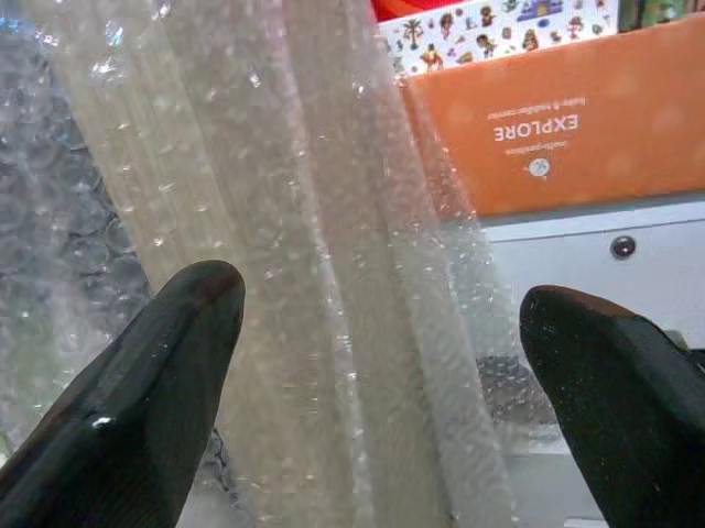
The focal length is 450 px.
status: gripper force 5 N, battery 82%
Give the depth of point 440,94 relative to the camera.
Maybe 38.4 centimetres.
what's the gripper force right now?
5 N
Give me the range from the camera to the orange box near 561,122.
It's about 37.6 centimetres away.
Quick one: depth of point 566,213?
Maybe 41.6 centimetres.
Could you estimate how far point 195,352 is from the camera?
Close to 7.3 centimetres.
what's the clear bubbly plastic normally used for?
protecting fragile things during packing or shipping
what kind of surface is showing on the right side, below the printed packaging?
a smooth, pale grey or white surface
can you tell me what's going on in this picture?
two dark, shiny gripper fingers reach in from the bottom corners over some clear packing material with something beige under it. an orange package with upside-down printing sits at the upper right, next to something white with small colourful pictures. there's also a pale grey surface with a small round dark fitting on the right.
